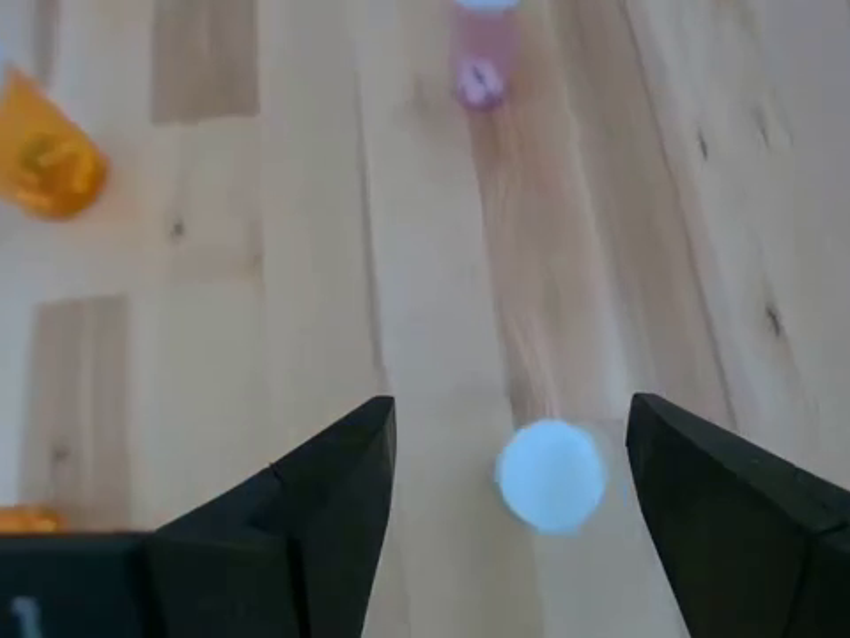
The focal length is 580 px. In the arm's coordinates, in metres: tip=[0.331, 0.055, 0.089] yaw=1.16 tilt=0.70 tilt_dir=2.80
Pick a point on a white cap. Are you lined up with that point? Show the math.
White cap: pixel (549, 463)
Where the gripper would land, going straight down: (512, 445)
Offset right in the image ≈ 0.009 m
Offset up in the image ≈ -0.005 m
Image right, in the arm's axes = (cos(yaw), sin(yaw)) = (cos(1.16), sin(1.16)) = (0.399, 0.917)
Image up, in the arm's axes = (-sin(yaw), cos(yaw)) = (-0.917, 0.399)
Move = offset right × image right + offset up × image up = 0.009 × (0.399, 0.917) + (-0.005) × (-0.917, 0.399) = (0.008, 0.006) m
New position = tip + move = (0.331, 0.055) + (0.008, 0.006) = (0.339, 0.061) m
Distance to move = √(0.008² + 0.006²) = 0.010 m
Lined up (within 0.02 m)? 0.010 < 0.02, so yes
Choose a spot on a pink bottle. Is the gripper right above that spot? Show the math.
Pink bottle: pixel (498, 34)
Where the gripper would land, going straight down: (512, 445)
Offset right in the image ≈ -0.001 m
Offset up in the image ≈ 0.146 m
Image right, in the arm's axes = (cos(yaw), sin(yaw)) = (cos(1.16), sin(1.16)) = (0.399, 0.917)
Image up, in the arm's axes = (-sin(yaw), cos(yaw)) = (-0.917, 0.399)
Move = offset right × image right + offset up × image up = -0.001 × (0.399, 0.917) + 0.146 × (-0.917, 0.399) = (-0.134, 0.057) m
New position = tip + move = (0.331, 0.055) + (-0.134, 0.057) = (0.197, 0.112) m
Distance to move = √((-0.134)² + 0.057²) = 0.146 m
Lined up (within 0.02 m)? 0.146 ≥ 0.02, so no
